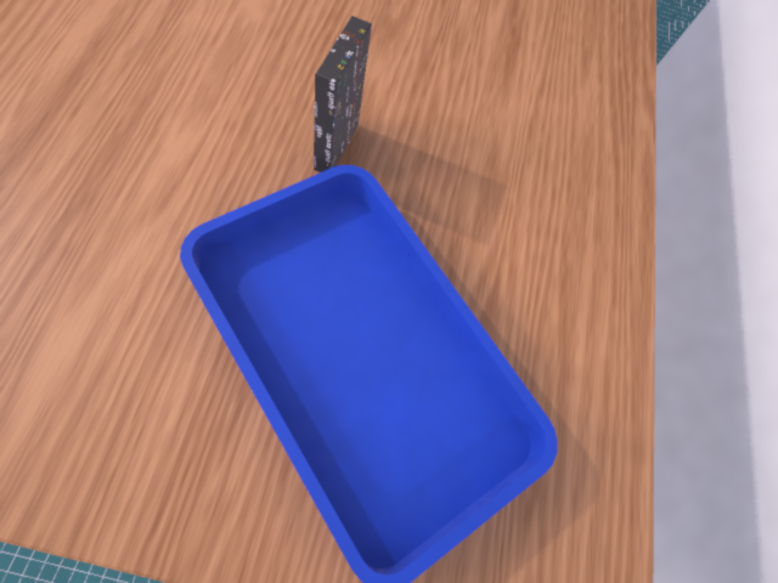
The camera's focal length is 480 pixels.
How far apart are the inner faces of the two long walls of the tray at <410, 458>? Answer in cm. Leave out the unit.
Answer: 14
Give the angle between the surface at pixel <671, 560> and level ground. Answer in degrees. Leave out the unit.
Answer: 90
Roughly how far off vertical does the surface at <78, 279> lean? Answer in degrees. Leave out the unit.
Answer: 90
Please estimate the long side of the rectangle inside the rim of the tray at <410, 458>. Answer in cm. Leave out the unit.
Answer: 25
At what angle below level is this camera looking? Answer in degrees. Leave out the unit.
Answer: 66
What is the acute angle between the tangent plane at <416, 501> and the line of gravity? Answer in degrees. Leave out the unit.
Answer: 90
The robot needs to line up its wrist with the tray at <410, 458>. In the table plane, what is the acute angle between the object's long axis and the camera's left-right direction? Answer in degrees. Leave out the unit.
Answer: 57
